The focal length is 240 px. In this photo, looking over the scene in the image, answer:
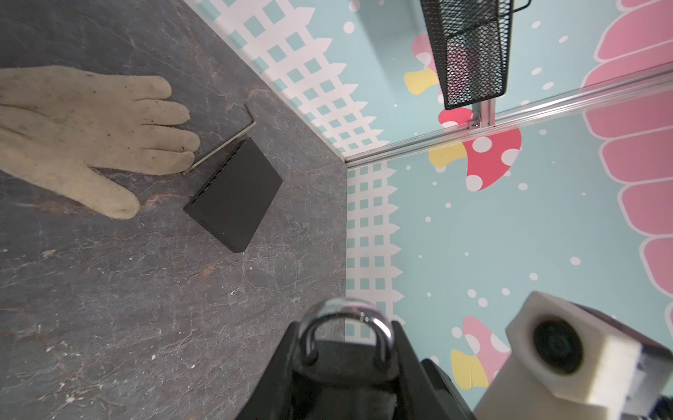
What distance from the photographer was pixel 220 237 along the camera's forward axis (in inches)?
13.76

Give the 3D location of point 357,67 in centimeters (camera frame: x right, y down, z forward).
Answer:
(3.6, -28.4, 52.7)

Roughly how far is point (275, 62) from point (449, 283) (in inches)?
25.38

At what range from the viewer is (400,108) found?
0.636 m

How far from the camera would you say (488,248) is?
0.580 metres

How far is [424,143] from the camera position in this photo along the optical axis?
72.9 cm

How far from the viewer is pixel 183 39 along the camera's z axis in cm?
35.8

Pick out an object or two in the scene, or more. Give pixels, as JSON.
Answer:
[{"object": "padlock", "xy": [346, 307]}]

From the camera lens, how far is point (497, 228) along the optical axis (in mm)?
583

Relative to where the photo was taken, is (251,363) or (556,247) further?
(556,247)

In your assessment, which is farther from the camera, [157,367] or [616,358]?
[157,367]

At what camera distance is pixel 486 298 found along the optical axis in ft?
1.807

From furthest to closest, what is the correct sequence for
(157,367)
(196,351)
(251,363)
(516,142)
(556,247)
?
1. (516,142)
2. (556,247)
3. (251,363)
4. (196,351)
5. (157,367)

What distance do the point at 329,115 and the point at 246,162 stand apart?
1.106ft

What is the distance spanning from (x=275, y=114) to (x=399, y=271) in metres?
0.502

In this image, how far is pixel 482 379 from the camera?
1.675 feet

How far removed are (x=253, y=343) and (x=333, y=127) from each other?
54.9cm

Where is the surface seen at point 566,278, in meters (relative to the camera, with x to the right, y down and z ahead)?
(0.475, 0.149, 0.494)
